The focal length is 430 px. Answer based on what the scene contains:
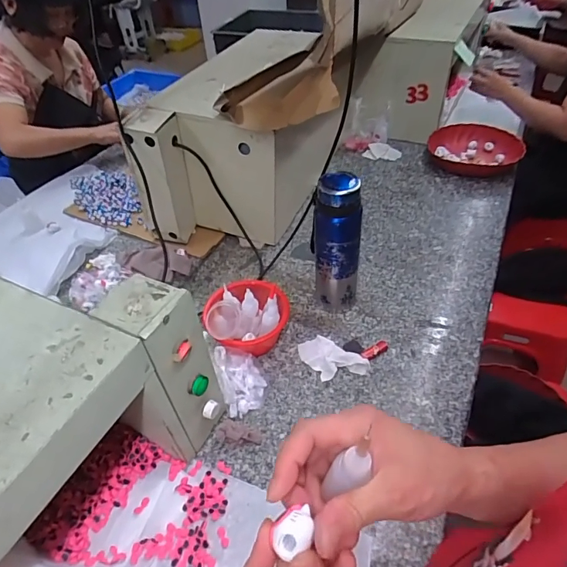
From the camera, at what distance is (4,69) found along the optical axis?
120.9cm

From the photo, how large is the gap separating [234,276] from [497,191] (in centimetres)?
71.6

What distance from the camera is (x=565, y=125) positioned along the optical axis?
1.191 m

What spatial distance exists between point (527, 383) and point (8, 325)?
3.198ft

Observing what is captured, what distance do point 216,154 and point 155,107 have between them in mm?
151

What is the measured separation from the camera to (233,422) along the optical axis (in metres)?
0.672

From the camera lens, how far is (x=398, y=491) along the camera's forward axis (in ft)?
0.776

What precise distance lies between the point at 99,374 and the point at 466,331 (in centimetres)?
64.5

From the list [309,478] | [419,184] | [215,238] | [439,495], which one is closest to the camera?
[439,495]

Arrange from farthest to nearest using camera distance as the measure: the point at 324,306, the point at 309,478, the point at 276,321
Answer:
the point at 324,306, the point at 276,321, the point at 309,478

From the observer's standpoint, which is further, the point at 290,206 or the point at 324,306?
the point at 290,206

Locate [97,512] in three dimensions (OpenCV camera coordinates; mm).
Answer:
(-255, 314, 590)

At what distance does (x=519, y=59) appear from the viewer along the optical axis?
5.489 feet

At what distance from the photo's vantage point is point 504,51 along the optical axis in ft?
5.446

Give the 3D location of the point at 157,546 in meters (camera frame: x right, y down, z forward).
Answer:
(-0.167, 0.350, 0.572)

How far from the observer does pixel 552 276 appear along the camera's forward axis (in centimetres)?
110.8

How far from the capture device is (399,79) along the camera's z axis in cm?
118.1

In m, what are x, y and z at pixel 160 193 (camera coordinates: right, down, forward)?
(-0.263, -0.192, 0.919)

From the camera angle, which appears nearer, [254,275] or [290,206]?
[254,275]

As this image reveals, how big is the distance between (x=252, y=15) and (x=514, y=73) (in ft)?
3.572

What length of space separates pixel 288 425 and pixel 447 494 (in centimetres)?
46.3

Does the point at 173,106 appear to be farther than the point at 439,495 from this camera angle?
Yes

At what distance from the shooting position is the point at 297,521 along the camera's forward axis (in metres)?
0.229
